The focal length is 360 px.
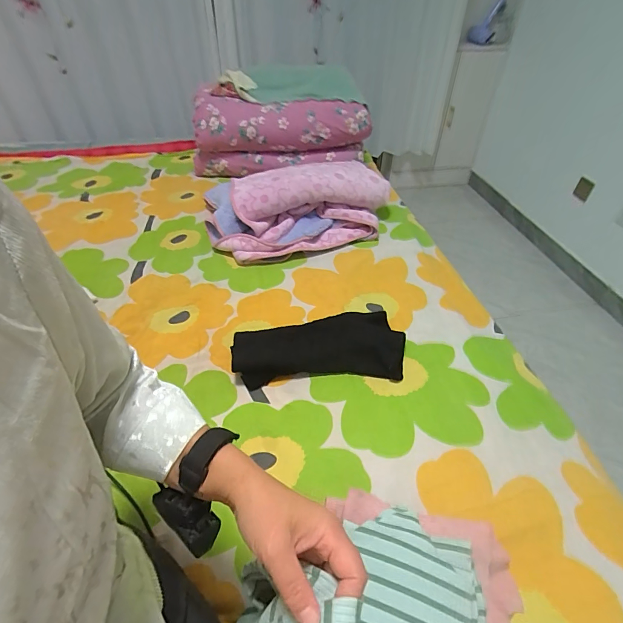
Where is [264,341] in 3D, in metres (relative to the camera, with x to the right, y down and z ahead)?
(-0.099, 0.063, 0.763)

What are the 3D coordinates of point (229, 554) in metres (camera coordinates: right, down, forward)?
(-0.117, 0.349, 0.517)

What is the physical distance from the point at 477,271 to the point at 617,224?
611 mm

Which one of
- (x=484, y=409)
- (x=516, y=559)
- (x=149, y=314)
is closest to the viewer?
(x=516, y=559)

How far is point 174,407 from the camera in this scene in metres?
0.347

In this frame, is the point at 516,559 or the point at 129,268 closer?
the point at 516,559

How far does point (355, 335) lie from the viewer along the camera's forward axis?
776mm

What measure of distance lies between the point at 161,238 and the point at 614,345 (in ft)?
5.749

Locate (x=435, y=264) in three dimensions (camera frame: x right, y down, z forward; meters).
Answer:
(0.353, -0.135, 1.025)

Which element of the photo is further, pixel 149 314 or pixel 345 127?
pixel 345 127

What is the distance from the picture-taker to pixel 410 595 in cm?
43.2

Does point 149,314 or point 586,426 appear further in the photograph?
point 586,426

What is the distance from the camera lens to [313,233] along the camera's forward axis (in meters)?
1.047

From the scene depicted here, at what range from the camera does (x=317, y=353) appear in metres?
0.748

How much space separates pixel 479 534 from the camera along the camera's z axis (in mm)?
527

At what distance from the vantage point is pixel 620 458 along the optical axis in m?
1.175

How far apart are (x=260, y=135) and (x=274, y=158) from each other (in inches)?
3.57

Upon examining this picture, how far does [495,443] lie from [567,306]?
1296 millimetres

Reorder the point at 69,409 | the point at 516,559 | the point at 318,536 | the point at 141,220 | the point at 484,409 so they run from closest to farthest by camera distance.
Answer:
the point at 69,409 → the point at 318,536 → the point at 516,559 → the point at 484,409 → the point at 141,220

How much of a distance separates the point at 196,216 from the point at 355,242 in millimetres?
541

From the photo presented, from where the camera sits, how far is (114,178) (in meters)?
1.419

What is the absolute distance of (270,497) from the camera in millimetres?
289

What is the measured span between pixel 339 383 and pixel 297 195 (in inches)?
22.47
